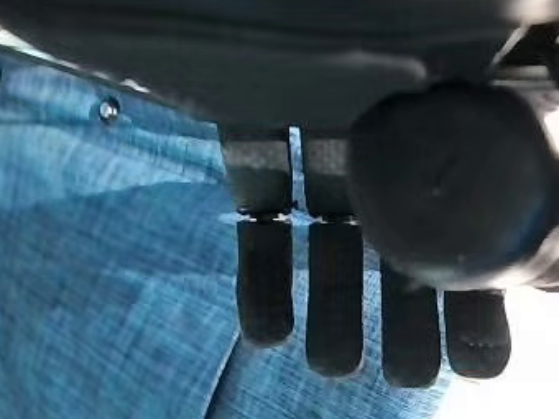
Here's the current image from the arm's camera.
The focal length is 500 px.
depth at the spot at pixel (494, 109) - 6.5 cm.
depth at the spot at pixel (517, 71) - 6.4 cm.
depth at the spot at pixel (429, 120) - 7.0 cm.
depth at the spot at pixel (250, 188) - 12.8 cm.
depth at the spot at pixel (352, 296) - 13.3 cm.
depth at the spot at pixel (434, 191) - 6.8 cm.
